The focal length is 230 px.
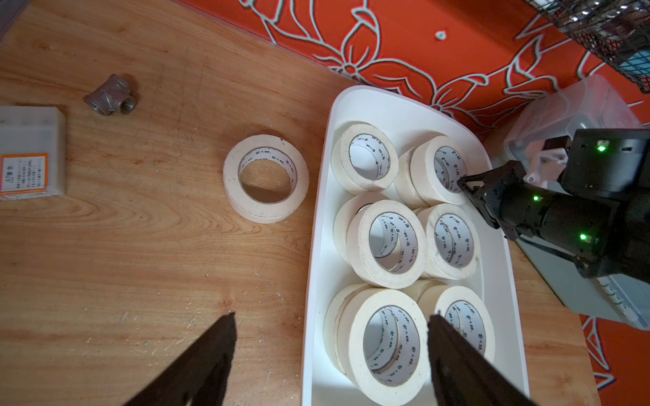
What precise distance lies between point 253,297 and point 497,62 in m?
0.578

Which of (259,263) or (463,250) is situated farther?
(463,250)

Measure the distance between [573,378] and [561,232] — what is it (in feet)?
1.497

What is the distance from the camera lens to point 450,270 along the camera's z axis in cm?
33.7

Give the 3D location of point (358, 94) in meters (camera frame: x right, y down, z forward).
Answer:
(0.048, -0.149, 0.356)

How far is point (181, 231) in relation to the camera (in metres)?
0.290

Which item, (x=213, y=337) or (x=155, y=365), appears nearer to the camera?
(x=213, y=337)

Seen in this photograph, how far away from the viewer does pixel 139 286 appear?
0.856 ft

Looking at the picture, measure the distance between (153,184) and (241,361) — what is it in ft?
0.770

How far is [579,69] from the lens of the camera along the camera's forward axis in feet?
1.416

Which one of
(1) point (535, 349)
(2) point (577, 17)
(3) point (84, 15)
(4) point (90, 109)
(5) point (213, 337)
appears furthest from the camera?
(1) point (535, 349)

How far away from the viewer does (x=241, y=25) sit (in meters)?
0.419

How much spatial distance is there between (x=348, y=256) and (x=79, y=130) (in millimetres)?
371

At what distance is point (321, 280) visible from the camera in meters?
0.333

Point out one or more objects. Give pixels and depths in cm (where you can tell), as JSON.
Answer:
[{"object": "small labelled box", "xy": [29, 151]}, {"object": "metal pipe tee", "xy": [110, 98], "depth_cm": 28.1}]

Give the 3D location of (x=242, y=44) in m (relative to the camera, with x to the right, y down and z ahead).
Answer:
(-0.150, -0.252, 0.402)

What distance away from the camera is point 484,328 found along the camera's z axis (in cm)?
32.4

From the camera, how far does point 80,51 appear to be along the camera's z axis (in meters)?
0.304
